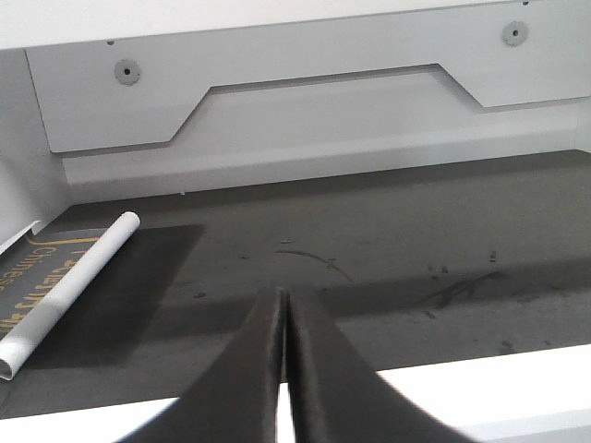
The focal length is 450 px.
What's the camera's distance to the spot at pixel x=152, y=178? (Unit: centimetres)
About 104 centimetres from the camera.
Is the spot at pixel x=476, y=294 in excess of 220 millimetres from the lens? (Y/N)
Y
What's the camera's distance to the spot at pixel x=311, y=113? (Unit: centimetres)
Around 102 centimetres.
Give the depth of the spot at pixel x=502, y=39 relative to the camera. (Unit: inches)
The spot at pixel x=502, y=39 sits about 38 inches away.
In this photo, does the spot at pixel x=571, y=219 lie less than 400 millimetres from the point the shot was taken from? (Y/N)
N
